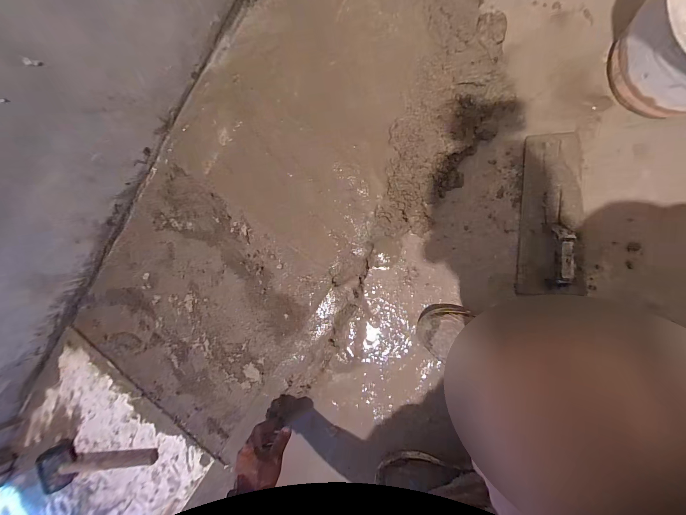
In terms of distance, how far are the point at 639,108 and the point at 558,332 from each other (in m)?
0.409

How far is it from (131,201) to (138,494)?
689 millimetres

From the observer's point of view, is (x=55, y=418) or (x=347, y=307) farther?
(x=55, y=418)

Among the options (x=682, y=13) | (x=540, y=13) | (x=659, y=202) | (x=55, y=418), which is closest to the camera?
(x=682, y=13)

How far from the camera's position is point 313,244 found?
63.1cm

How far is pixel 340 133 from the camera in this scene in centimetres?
59.1

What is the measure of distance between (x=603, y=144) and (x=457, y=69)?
11.75 inches

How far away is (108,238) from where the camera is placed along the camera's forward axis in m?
0.717

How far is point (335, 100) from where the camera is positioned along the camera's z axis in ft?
1.948

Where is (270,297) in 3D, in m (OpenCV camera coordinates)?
(-0.159, 0.087, 0.651)

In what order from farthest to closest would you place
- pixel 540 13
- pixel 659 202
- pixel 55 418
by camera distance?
1. pixel 55 418
2. pixel 540 13
3. pixel 659 202

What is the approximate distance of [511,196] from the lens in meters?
0.579

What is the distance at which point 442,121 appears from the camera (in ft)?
1.873

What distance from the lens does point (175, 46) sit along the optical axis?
1.967 feet

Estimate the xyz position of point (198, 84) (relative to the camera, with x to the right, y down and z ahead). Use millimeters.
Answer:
(-321, -384, 659)

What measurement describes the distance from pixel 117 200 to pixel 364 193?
0.559 meters

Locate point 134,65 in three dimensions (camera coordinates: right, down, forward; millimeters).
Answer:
(-392, -360, 558)

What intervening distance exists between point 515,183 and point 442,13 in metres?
0.350

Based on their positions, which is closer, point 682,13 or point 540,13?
point 682,13

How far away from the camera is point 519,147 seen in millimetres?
572

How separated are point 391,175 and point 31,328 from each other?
2.870 ft

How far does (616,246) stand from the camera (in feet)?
1.764

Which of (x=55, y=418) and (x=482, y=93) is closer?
(x=482, y=93)
